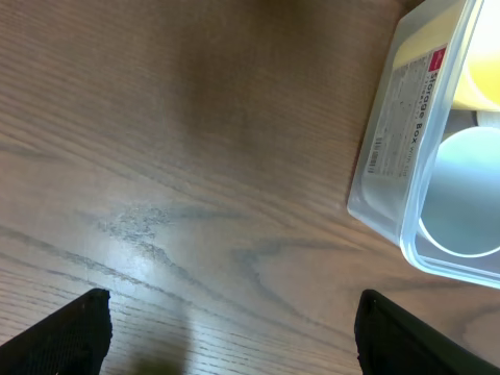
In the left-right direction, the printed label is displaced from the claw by 11.2 cm to the right.
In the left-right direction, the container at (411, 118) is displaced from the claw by 10.7 cm to the right.
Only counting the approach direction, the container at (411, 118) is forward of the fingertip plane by 12.3 cm.
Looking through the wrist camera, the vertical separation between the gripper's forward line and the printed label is 3.4 cm up.
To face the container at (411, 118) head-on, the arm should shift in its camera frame up.
